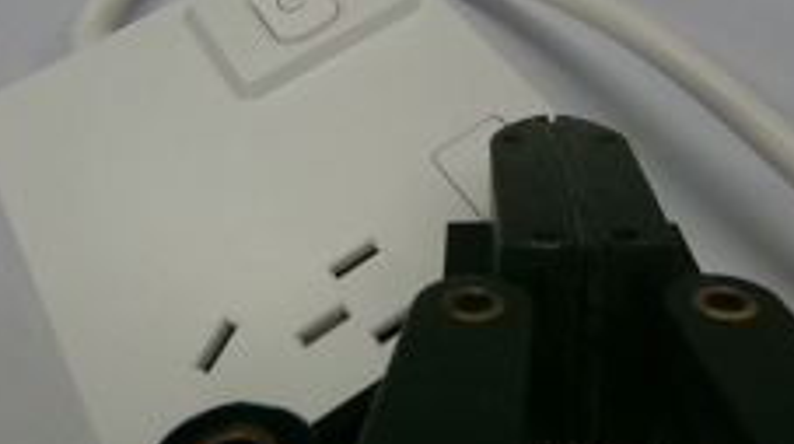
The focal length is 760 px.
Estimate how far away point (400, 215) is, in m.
0.12
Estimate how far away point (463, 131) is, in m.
0.13
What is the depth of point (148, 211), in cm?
12.5
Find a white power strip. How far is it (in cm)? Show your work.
Position in the image: (239, 159)
Endpoints: (48, 310), (516, 73)
Span in the image = sqrt((516 - 48)**2 + (310 - 73)**2) = 525 px
True span ~ 8.5 cm
Depth = focal length * true span / span in the image = 760 * 8.5 / 525 = 12.3 cm
